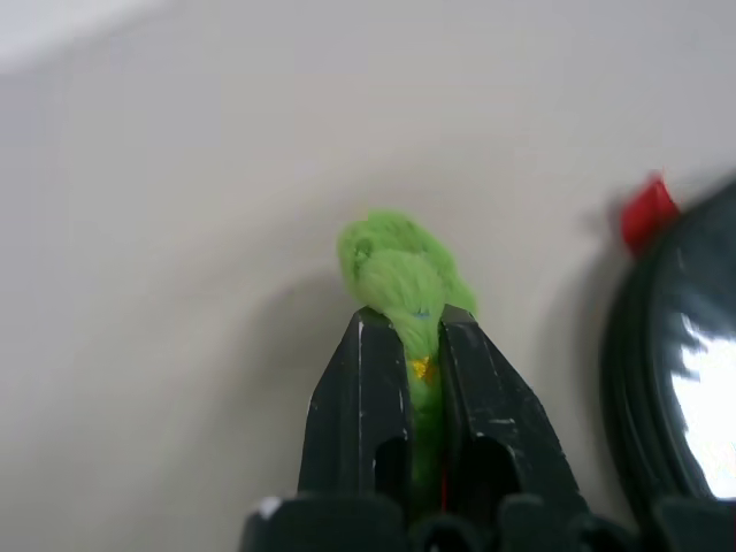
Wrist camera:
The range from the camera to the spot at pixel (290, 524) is 5 centimeters.
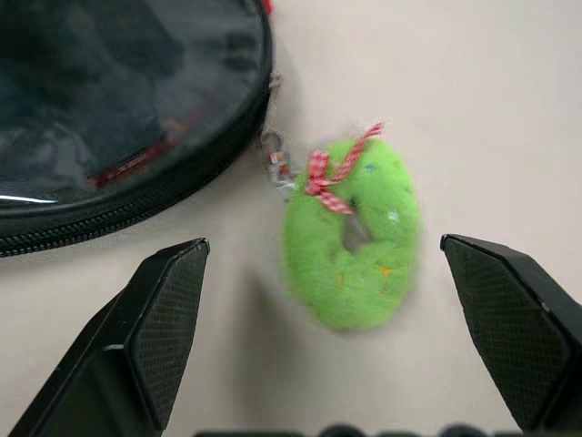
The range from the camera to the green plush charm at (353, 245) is 14 centimeters.
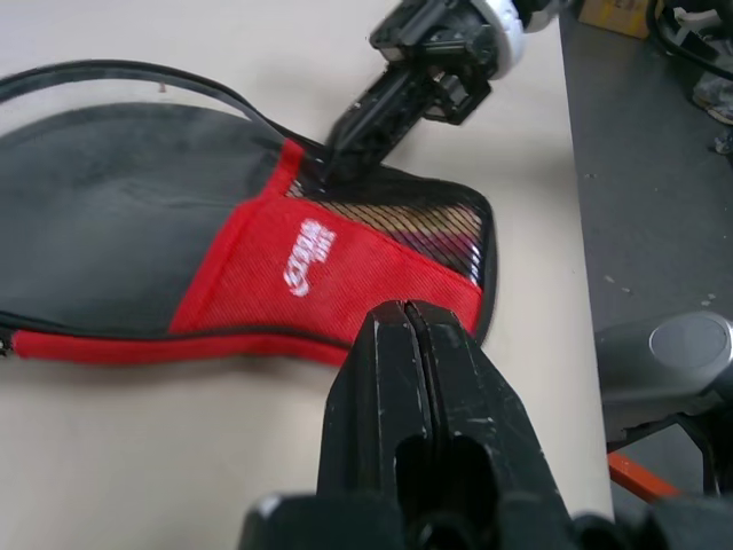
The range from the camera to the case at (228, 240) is 19 centimeters.
